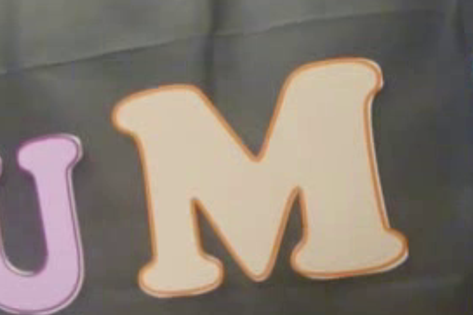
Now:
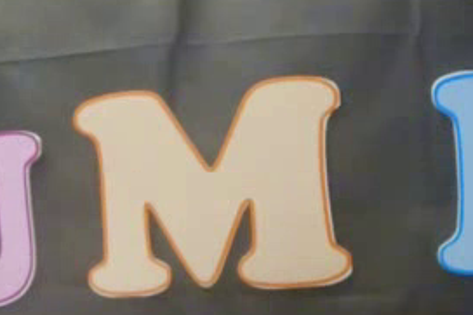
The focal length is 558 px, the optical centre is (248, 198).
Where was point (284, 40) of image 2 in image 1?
[320, 24]
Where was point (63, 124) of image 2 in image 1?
[103, 124]
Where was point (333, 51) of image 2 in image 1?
[370, 31]
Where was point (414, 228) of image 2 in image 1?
[468, 207]
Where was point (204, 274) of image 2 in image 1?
[257, 267]
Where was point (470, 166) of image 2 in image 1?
out of view
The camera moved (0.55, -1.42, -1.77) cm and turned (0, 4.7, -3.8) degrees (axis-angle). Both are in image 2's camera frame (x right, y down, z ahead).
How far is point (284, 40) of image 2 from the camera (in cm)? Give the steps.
Match in image 1: (320, 24)
Lens distortion: too large to triangulate
Estimated depth ≈ 72.8 cm
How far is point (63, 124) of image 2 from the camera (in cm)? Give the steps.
Match in image 1: (103, 124)
Lens distortion: too large to triangulate
Estimated depth ≈ 77.0 cm
